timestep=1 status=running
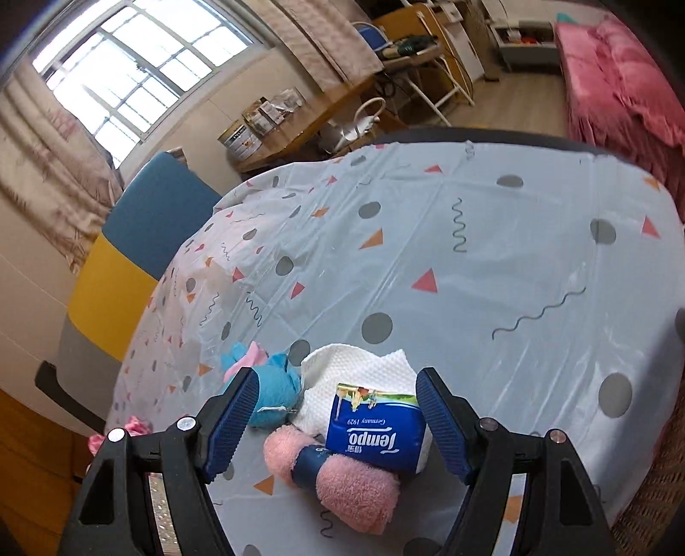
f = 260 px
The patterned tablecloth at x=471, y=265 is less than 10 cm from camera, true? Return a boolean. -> False
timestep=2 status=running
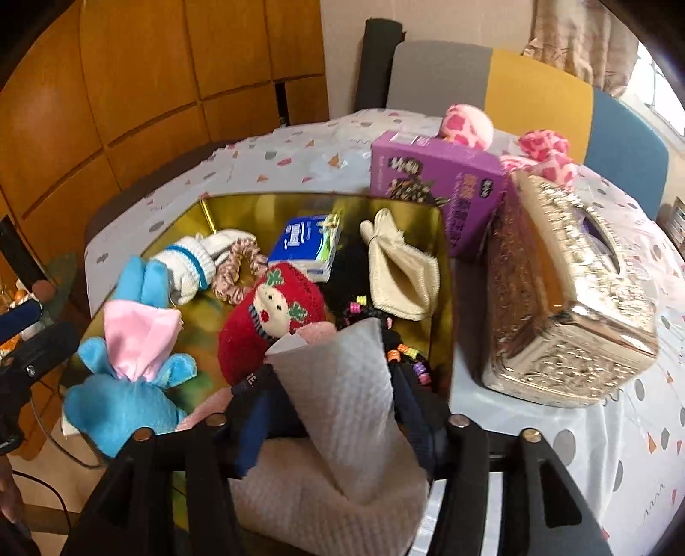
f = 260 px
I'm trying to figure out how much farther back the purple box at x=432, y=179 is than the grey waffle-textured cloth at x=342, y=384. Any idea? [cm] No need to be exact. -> Taking the grey waffle-textured cloth at x=342, y=384 as the reference, the purple box at x=432, y=179 is farther away by 11 cm.
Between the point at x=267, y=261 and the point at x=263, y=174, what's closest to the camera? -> Weighing the point at x=267, y=261 against the point at x=263, y=174 for camera distance, the nearer is the point at x=267, y=261.
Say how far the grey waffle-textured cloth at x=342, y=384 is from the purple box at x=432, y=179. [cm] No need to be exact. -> The 3D distance between the grey waffle-textured cloth at x=342, y=384 and the purple box at x=432, y=179 comes to 19 cm.
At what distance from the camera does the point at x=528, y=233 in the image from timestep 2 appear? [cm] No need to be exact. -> The image puts the point at x=528, y=233 in the image from timestep 2 at a depth of 13 cm.
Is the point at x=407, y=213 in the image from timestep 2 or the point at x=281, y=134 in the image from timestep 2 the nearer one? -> In the depth comparison of the point at x=407, y=213 in the image from timestep 2 and the point at x=281, y=134 in the image from timestep 2, the closer one is the point at x=407, y=213 in the image from timestep 2.
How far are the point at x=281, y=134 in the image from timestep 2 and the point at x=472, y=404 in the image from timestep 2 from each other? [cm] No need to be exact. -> The estimated distance from the point at x=472, y=404 in the image from timestep 2 to the point at x=281, y=134 in the image from timestep 2 is 72 cm.
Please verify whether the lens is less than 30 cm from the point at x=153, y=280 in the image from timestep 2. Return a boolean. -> True
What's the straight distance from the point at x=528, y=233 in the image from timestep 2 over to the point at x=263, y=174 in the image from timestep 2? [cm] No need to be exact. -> The point at x=528, y=233 in the image from timestep 2 and the point at x=263, y=174 in the image from timestep 2 sit about 42 cm from each other.
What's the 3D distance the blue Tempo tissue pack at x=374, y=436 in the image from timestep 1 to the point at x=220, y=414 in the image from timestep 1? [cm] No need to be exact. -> The direct distance between the blue Tempo tissue pack at x=374, y=436 in the image from timestep 1 and the point at x=220, y=414 in the image from timestep 1 works out to 12 cm.
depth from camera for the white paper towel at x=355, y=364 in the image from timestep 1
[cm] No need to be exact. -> The range from the camera to the white paper towel at x=355, y=364 in the image from timestep 1 is 22 cm.
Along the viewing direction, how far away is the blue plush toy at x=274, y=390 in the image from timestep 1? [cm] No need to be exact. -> In camera coordinates, the blue plush toy at x=274, y=390 in the image from timestep 1 has a depth of 21 cm.
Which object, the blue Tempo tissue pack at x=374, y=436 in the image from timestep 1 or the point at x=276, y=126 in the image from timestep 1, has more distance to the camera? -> Seen from the camera, of the blue Tempo tissue pack at x=374, y=436 in the image from timestep 1 and the point at x=276, y=126 in the image from timestep 1 the further one is the point at x=276, y=126 in the image from timestep 1.
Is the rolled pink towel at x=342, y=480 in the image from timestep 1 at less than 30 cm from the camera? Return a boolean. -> True
